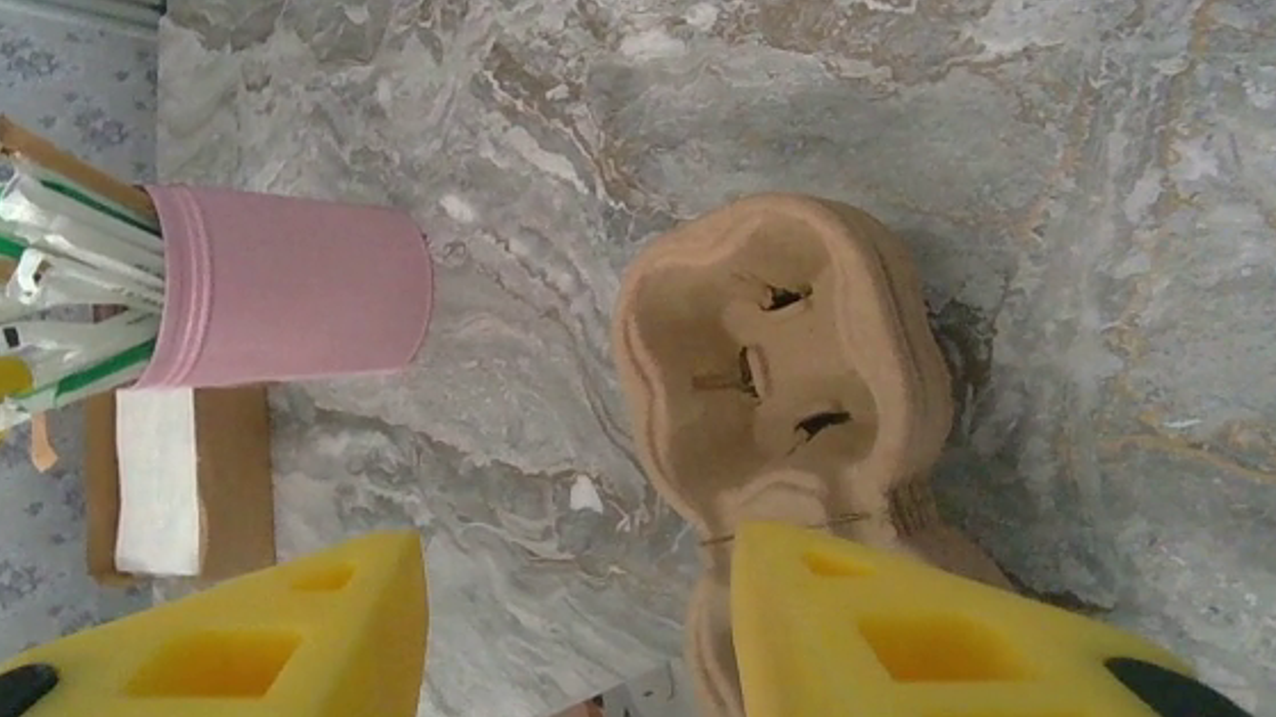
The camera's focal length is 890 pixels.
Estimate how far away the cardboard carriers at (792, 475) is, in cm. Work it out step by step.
Actual size ~ 9.4 cm
Opposite edges: (669, 504), (943, 441)
Apparent size = sqrt((943 - 669)**2 + (504 - 441)**2) = 281 px
Depth = focal length * actual size / apparent size = 890 * 9.4 / 281 = 29.8 cm
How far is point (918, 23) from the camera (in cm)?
33.6
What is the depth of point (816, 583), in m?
0.075
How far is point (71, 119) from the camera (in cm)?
84.0
